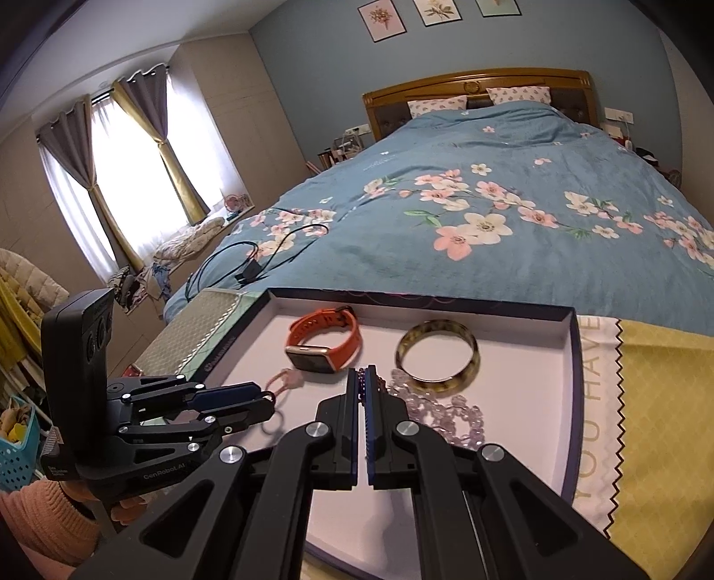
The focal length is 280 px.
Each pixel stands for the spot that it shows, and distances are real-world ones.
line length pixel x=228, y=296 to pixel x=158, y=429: 0.302 metres
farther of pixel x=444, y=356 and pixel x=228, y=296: Pixel x=228, y=296
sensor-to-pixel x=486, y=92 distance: 1.274 metres
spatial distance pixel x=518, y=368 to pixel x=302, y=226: 0.811 metres
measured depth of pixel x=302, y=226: 0.853 metres
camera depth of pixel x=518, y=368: 0.163 metres
